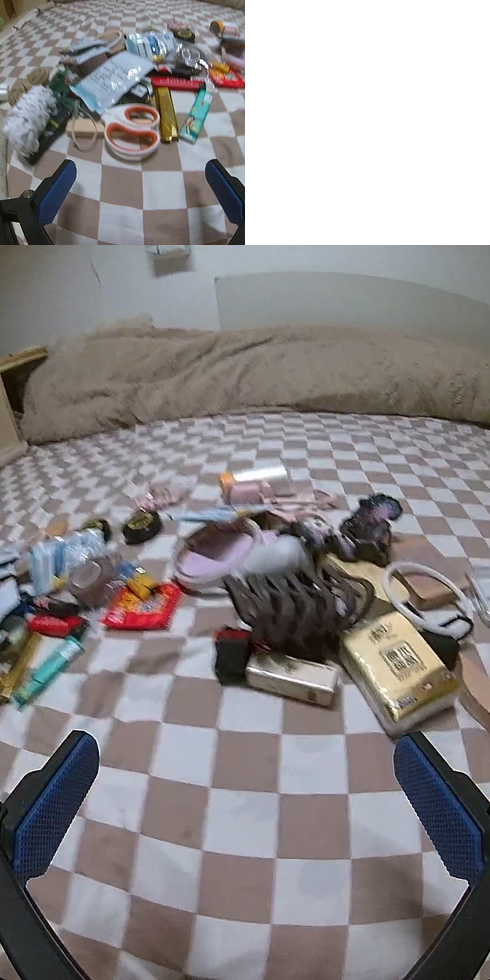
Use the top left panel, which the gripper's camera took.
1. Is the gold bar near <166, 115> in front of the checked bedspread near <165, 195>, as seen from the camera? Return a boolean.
False
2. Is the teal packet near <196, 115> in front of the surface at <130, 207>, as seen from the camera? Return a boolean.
False
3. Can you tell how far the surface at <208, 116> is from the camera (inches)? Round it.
~7 in
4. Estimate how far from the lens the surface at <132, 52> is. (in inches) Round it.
~9 in
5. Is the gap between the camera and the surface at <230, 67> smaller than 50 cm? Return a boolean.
True
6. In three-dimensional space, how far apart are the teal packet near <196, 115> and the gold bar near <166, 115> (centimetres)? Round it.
~4 cm
